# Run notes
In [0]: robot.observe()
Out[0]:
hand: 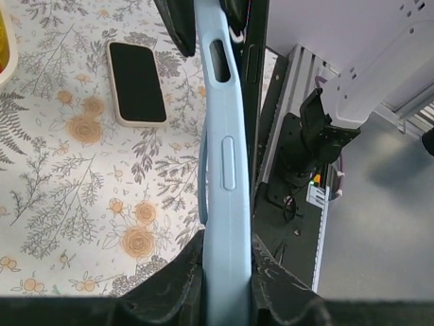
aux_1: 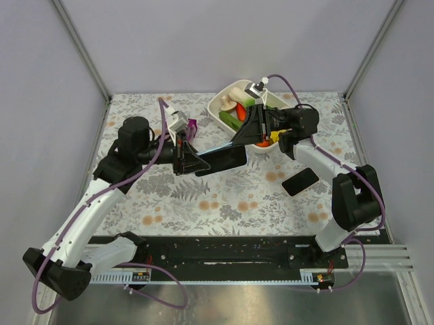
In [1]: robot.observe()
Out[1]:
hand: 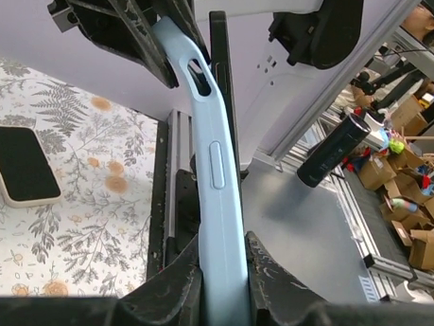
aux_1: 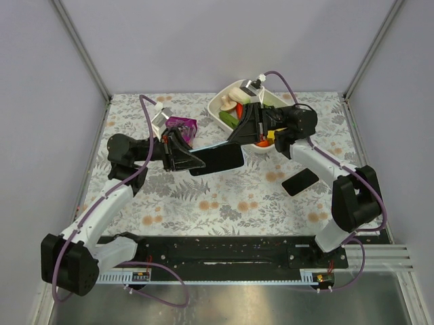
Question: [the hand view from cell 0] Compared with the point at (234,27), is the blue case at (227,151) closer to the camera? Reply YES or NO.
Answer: YES

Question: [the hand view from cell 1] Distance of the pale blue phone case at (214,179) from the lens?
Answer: About 11.5 cm from the camera.

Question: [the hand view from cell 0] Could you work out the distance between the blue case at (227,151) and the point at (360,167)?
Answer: Straight line: 65.8 cm.

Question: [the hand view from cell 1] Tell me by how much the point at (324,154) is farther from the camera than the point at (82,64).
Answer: Looks like 12.1 cm.

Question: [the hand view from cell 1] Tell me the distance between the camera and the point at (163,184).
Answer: It's 70.5 cm away.

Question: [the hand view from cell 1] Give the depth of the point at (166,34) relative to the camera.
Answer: 16.0 cm, roughly.

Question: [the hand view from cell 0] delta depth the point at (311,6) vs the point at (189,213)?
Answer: I'd say 23.7 cm.

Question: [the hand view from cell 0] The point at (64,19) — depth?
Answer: Roughly 58.8 cm.

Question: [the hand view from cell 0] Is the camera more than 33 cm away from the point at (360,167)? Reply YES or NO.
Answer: YES

